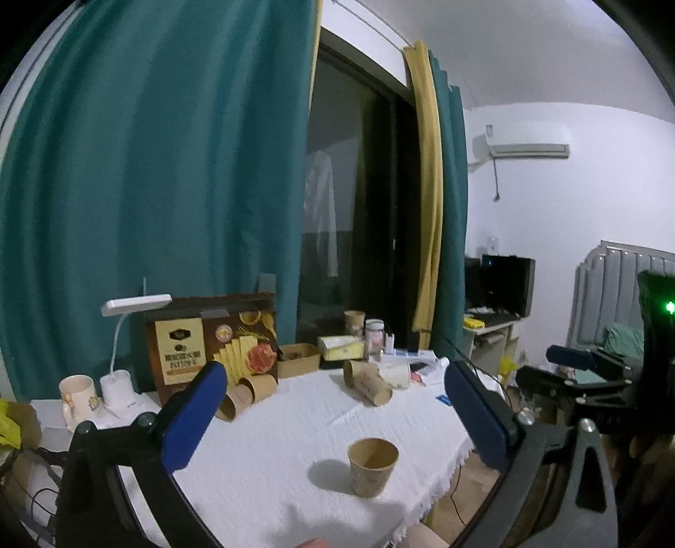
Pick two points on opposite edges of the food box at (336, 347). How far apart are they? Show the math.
True size ≈ 14.0 cm
Endpoints: (319, 349), (363, 346)
Apparent size = √((363 − 319)² + (349 − 346)²) = 44 px
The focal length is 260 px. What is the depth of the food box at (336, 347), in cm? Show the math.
Depth = focal length × true size ÷ apparent size = 260 × 14.0 ÷ 44 = 82.7 cm
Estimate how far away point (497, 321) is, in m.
1.437
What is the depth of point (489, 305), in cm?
184.1
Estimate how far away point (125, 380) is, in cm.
43.8
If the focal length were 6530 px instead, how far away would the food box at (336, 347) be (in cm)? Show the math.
Depth = focal length × true size ÷ apparent size = 6530 × 14.0 ÷ 44 = 2077.7 cm
